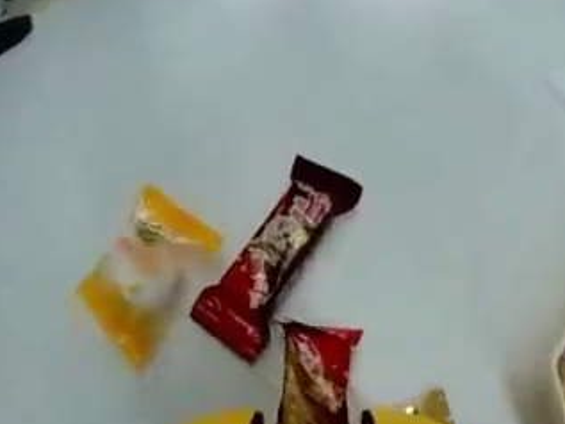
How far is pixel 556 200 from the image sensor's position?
6.95 inches

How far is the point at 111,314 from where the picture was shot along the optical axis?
0.519 ft

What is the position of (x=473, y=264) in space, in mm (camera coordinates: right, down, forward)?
(91, 25, 163)

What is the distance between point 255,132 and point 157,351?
133mm

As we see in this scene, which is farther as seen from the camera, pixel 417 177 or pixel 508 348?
pixel 417 177

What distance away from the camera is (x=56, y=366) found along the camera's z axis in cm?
15.6

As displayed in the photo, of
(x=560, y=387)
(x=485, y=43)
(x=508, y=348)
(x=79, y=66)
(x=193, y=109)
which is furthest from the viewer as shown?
(x=79, y=66)

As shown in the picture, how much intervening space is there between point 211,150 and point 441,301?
14.9 centimetres

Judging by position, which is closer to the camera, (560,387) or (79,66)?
(560,387)

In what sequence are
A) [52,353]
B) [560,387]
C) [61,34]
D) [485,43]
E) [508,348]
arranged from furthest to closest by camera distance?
[61,34], [485,43], [52,353], [508,348], [560,387]

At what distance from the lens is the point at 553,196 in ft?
0.583

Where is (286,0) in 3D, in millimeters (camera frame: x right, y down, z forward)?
(0, -195, 309)

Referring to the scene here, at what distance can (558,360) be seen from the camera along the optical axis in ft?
0.390

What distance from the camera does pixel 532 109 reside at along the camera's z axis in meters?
0.215

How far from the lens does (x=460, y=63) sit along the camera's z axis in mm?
244

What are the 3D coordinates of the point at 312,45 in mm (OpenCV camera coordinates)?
(21, -126, 264)

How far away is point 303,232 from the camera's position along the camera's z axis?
0.549 feet

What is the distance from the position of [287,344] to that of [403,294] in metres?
0.059

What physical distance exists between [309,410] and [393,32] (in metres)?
0.272

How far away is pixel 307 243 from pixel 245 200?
0.151ft

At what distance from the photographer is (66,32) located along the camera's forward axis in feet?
1.132

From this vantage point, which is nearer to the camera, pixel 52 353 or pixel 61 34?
pixel 52 353
